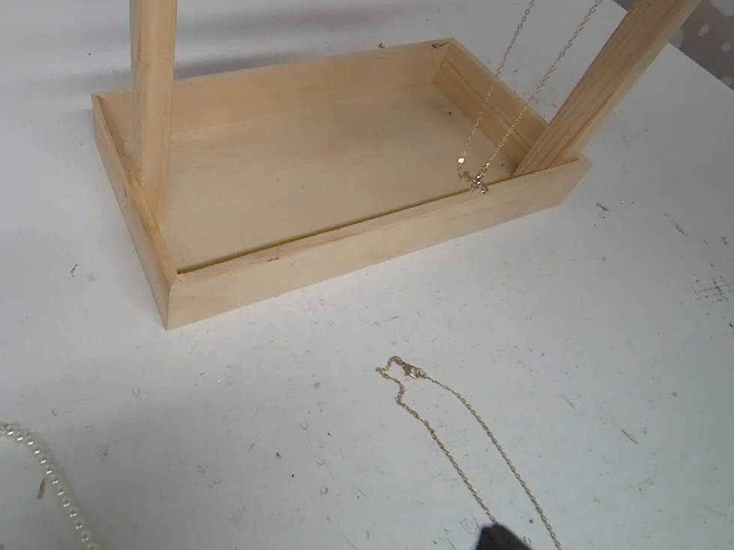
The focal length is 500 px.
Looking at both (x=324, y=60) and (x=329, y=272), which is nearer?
(x=329, y=272)

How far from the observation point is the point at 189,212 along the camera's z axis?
300 mm

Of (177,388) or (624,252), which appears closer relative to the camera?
(177,388)

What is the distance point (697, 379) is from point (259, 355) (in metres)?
0.259

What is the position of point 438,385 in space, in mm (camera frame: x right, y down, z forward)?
(34, 55, 295)

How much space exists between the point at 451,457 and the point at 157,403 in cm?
14.7

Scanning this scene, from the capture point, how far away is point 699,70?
0.626 metres

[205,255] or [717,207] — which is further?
[717,207]

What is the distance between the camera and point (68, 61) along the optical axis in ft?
1.139

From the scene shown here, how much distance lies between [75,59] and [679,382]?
451mm

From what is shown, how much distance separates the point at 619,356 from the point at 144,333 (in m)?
0.276

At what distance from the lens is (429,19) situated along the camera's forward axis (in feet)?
1.781

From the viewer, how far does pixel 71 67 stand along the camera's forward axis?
344 millimetres

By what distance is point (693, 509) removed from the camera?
1.005ft

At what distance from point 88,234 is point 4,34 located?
0.213 metres

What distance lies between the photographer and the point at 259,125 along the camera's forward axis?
36.6 centimetres

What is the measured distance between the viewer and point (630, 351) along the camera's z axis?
1.172 feet

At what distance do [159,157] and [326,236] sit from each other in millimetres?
97

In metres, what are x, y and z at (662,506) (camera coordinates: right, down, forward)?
(0.136, 0.106, 0.301)

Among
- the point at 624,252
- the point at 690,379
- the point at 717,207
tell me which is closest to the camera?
the point at 690,379

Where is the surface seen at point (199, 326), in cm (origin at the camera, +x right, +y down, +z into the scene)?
(-9.1, 2.6, 26.2)

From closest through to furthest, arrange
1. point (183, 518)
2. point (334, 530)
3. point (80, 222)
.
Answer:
1. point (183, 518)
2. point (334, 530)
3. point (80, 222)

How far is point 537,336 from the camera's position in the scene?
33.9 centimetres
